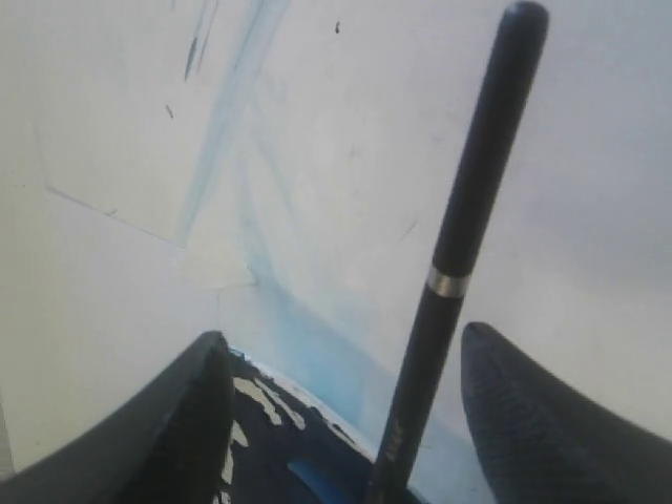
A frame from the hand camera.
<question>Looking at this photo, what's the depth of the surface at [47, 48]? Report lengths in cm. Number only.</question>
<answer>31.7</answer>
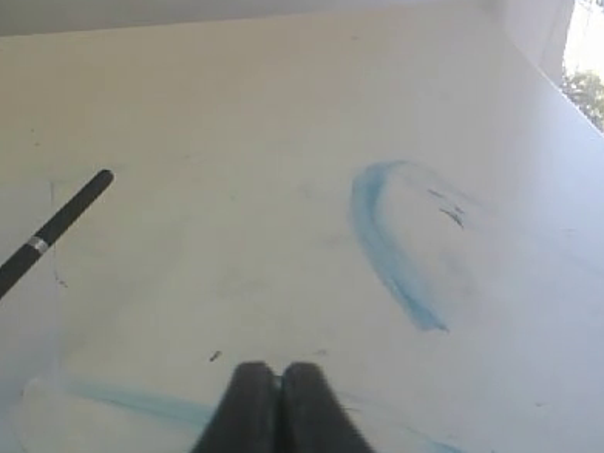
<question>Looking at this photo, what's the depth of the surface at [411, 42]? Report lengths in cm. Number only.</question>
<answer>63.7</answer>
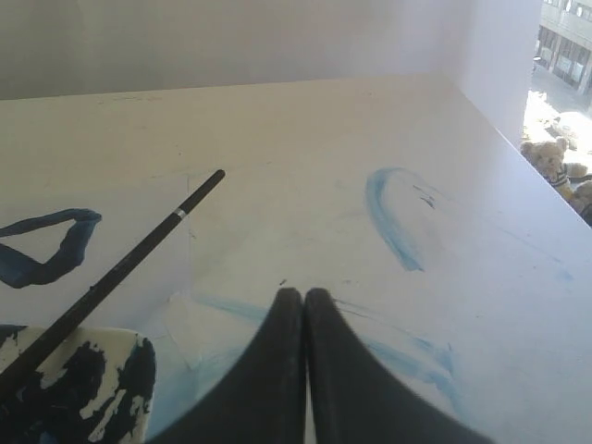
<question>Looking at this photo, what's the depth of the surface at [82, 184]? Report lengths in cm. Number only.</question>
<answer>47.9</answer>
